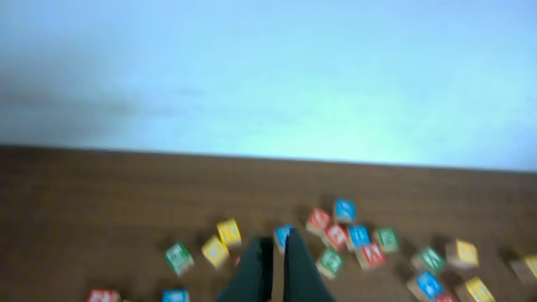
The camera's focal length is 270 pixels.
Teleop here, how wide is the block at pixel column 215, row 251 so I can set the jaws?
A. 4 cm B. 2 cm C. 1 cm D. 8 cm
A. 4 cm
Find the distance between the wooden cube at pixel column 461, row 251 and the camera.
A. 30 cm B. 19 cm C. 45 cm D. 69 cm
C. 45 cm
